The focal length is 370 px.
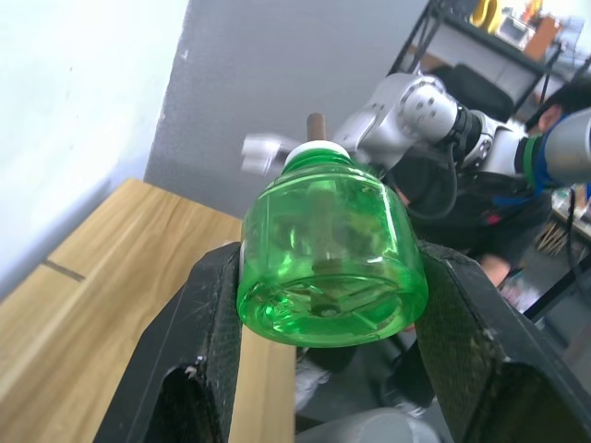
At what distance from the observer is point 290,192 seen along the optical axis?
8.4 centimetres

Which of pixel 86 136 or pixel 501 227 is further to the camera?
pixel 501 227

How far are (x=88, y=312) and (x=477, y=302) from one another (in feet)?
1.234

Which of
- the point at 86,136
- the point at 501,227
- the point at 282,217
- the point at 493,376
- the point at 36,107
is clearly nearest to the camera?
the point at 493,376

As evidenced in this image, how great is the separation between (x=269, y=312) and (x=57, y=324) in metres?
0.333

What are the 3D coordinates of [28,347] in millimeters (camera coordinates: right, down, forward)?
(-220, 105, 304)

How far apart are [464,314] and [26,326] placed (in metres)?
0.372

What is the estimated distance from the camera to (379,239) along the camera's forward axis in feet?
0.243

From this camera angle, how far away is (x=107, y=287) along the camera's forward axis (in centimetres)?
38.5

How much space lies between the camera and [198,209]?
59.0cm

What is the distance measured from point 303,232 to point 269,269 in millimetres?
10

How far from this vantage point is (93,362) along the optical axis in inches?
12.59

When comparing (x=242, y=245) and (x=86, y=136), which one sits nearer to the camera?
(x=242, y=245)

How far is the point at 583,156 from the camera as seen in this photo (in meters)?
0.298

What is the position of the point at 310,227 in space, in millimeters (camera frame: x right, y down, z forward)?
(4, 1, 76)

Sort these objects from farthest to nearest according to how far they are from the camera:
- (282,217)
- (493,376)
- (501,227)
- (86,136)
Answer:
(501,227) → (86,136) → (282,217) → (493,376)

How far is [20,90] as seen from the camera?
0.263 meters

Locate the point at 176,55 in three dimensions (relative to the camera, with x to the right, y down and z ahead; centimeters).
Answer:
(-20.1, -29.2, 63.8)

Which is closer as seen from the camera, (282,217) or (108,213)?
(282,217)

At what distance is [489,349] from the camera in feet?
0.190

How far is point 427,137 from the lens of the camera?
0.311m

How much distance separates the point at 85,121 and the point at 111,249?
5.77 inches
